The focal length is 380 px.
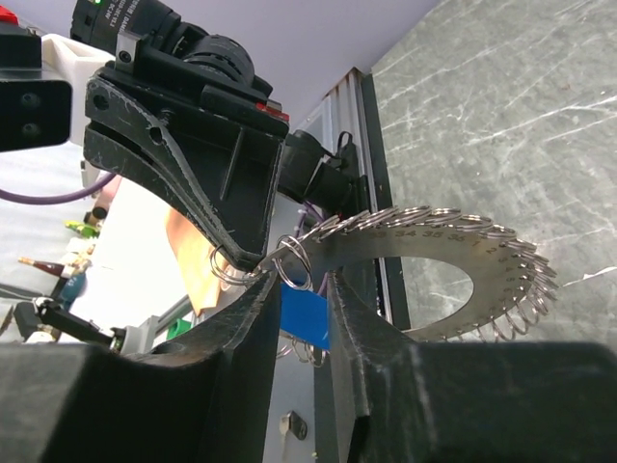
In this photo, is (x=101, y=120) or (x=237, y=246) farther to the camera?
(x=101, y=120)

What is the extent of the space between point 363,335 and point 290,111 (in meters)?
0.78

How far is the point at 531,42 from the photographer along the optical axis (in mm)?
421

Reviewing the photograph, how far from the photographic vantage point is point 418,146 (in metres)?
0.51

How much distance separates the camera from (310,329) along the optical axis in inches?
6.73

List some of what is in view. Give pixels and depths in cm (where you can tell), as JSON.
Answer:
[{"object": "blue key", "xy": [303, 318], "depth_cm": 17.0}, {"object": "keyring", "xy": [405, 247]}]

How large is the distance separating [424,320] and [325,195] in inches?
9.17

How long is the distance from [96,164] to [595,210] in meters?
0.36

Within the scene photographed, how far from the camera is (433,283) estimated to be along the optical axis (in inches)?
15.85

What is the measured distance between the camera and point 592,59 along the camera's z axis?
1.169ft

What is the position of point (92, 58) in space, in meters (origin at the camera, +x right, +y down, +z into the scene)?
(-0.125, -0.096, 0.210)

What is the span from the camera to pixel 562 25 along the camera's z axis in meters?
0.40

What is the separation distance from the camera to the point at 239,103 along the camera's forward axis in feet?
0.66

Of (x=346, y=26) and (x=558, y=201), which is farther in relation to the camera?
(x=346, y=26)

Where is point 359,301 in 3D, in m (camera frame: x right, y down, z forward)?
(0.012, 0.020, 0.107)

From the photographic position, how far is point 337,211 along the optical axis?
0.57 metres

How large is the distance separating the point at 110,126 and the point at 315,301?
13.5 cm

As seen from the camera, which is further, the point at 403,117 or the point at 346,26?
the point at 346,26
